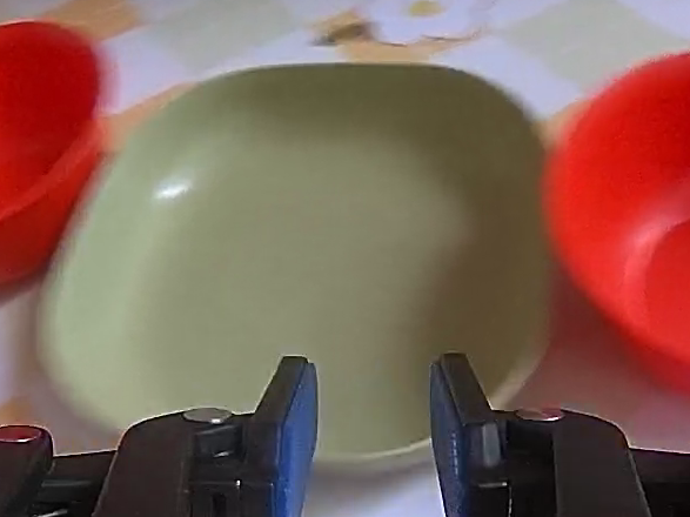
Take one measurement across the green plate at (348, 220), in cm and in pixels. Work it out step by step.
True size: about 15.0 cm
Edges: (54, 265), (548, 265)
Apparent size = 548 - 54 = 494 px
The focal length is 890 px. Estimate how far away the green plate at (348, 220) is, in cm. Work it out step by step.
Depth = focal length * true size / apparent size = 890 * 15.0 / 494 = 27.0 cm
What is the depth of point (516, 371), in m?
0.216
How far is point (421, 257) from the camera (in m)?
0.282
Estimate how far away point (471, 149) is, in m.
0.293
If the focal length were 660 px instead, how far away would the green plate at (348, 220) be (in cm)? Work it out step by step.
Depth = focal length * true size / apparent size = 660 * 15.0 / 494 = 20.0 cm
